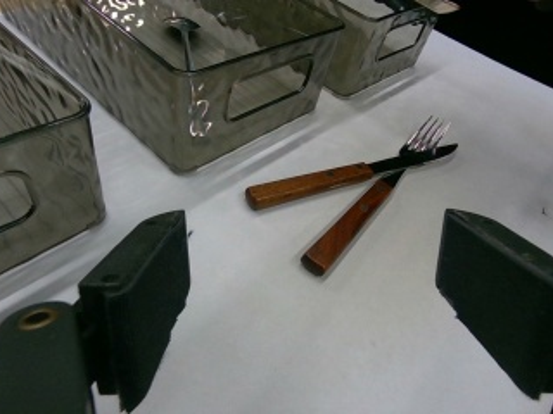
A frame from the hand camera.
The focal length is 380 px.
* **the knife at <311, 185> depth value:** 25.6 cm
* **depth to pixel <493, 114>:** 39.9 cm
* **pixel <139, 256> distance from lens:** 7.6 cm
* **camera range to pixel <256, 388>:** 17.4 cm
